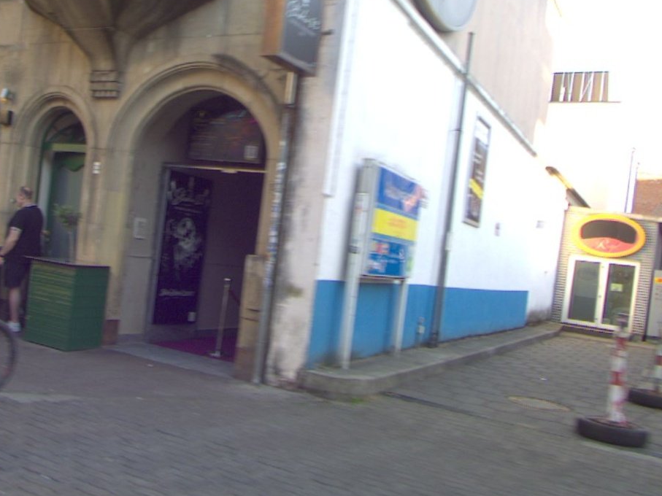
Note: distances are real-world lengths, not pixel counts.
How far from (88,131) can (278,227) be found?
9.98 ft

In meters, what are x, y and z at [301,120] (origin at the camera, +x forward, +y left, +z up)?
(7.66, 0.33, 1.29)

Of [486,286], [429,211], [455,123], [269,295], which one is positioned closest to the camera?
[269,295]

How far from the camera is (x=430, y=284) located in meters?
11.2

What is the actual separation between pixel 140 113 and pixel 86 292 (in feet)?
7.30

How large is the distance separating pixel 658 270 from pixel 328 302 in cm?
2189

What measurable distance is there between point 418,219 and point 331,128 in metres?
2.45

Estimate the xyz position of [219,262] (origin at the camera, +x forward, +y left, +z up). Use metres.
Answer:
(10.93, 1.73, -0.21)

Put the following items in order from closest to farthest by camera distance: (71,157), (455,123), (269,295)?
(269,295) < (71,157) < (455,123)

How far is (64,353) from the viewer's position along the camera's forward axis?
26.0ft

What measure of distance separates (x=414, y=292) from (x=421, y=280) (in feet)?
1.02

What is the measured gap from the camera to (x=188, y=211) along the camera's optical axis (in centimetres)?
982

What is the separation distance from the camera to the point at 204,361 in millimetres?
8699

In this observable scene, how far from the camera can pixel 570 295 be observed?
2384 centimetres

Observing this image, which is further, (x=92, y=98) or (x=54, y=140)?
(x=54, y=140)

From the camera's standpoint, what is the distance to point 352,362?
28.0ft

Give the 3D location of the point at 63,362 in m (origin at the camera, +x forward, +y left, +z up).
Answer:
(7.34, 2.84, -1.17)

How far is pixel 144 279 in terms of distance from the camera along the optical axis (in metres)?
9.23

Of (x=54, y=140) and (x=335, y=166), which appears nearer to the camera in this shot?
(x=335, y=166)

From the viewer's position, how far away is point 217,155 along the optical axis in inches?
352

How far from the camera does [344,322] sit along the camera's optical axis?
8144mm

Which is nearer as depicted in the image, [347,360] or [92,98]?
[347,360]

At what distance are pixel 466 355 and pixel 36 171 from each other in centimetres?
677
